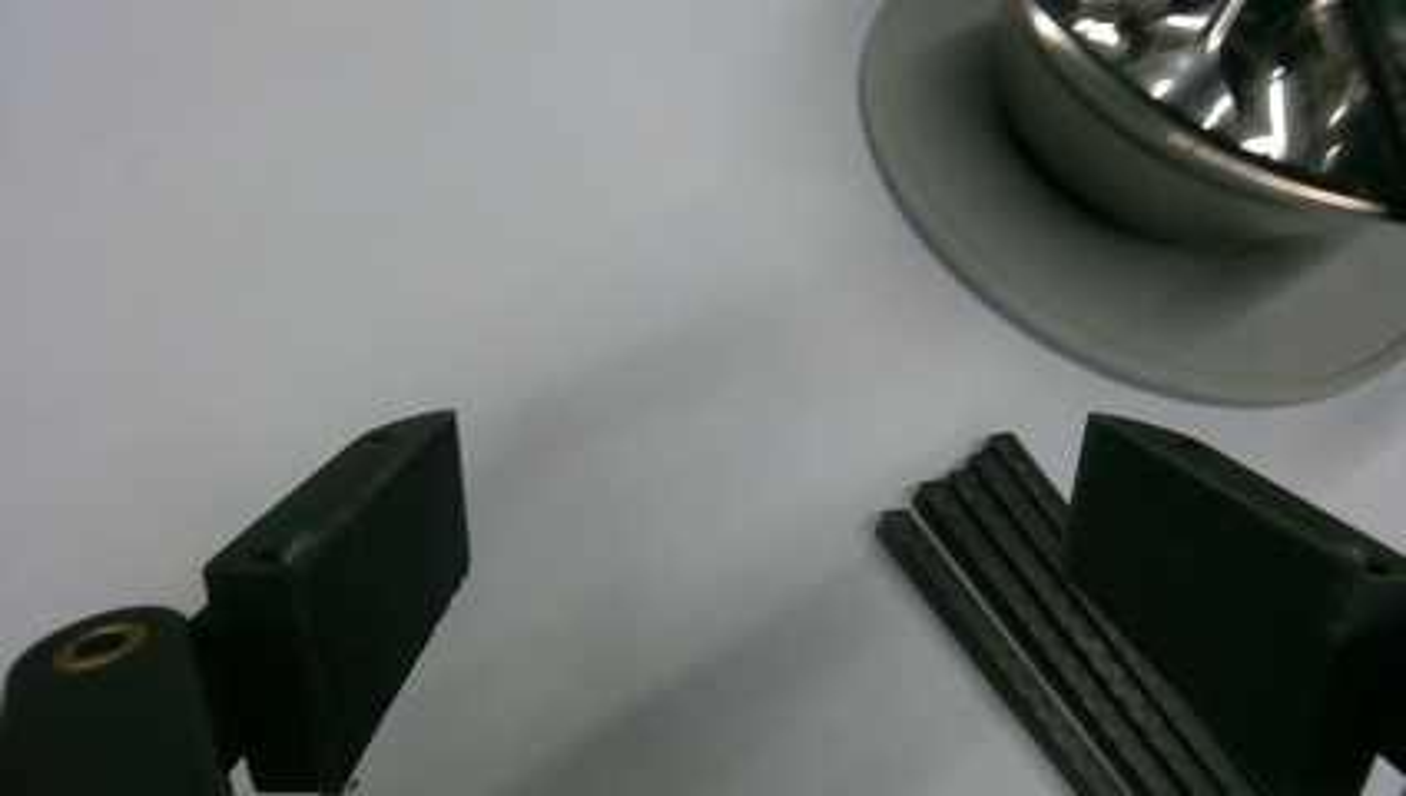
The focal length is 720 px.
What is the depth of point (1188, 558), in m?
0.072
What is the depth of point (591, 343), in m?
0.151
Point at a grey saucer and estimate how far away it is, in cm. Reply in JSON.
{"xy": [1258, 326], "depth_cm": 16.6}
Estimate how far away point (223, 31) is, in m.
0.176
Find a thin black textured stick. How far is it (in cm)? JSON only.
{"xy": [906, 538], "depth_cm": 13.6}
